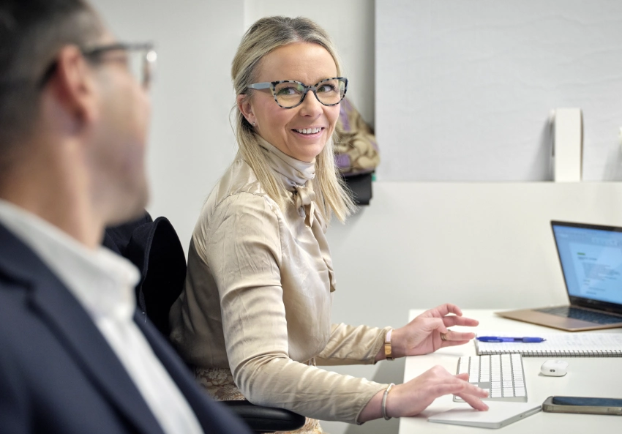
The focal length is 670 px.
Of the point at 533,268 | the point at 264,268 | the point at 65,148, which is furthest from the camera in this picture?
the point at 533,268

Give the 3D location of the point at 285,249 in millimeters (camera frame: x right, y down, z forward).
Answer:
(-52, 68, 1396)

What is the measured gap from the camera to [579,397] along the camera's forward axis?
1.25m

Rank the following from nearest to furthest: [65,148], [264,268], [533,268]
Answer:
1. [65,148]
2. [264,268]
3. [533,268]

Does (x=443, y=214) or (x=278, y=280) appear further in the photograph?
(x=443, y=214)

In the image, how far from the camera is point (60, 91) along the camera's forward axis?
0.51m

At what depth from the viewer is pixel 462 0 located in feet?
8.19

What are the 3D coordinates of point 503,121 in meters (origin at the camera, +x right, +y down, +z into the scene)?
(0.72, -0.36, 2.51)

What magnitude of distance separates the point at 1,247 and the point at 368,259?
208 centimetres

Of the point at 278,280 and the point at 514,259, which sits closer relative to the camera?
the point at 278,280

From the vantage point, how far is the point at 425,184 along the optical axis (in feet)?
8.17

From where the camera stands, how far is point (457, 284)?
2.49 metres

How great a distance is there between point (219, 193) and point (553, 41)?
1595 millimetres

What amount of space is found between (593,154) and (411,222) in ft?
2.32

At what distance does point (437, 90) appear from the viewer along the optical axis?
2527 mm

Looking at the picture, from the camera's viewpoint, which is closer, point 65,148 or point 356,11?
point 65,148

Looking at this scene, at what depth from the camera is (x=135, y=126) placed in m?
0.55

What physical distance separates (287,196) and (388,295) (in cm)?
112

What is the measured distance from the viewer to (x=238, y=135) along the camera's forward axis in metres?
1.60

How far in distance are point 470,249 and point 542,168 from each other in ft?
1.34

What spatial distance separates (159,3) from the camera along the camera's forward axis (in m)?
2.55

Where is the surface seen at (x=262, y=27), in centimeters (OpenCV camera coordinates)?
(-11, -44, 156)

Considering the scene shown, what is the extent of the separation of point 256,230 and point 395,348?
22.6 inches
